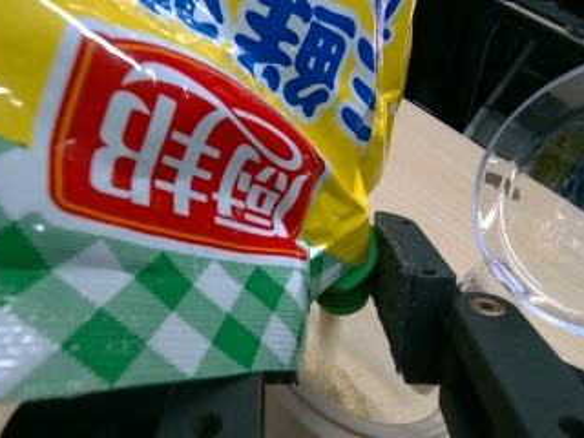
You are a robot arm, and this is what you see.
How far does the green spout at (345, 285) sit from the spot at (424, 183)?
~33.3 cm
What's the camera depth reading for the green spout at (345, 285)?
The depth is 9.1 cm.
Range to the red logo at (181, 183)?
Somewhere near 5.7 cm.
What's the camera's distance to the spot at (488, 201)?
The spot at (488, 201) sits about 13.9 cm away.
I need the actual distance from the spot at (391, 250) to the spot at (95, 205), not the on-screen one.
It comes to 6.1 cm.
Depth-wise, the spot at (575, 141) or the spot at (340, 269): which comes first?
I'd say the spot at (340, 269).
What depth does the camera see the spot at (424, 183) at?
I'd say 39.7 cm.
